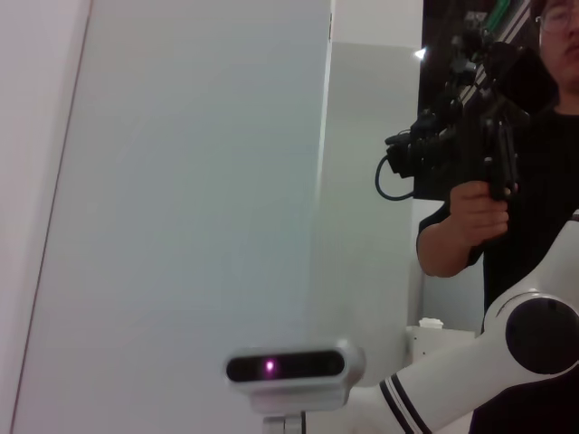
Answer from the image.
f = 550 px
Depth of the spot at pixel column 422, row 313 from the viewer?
317.2 cm.
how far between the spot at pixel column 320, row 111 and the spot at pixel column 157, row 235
29.3 cm.
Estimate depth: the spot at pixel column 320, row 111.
79.9 cm.
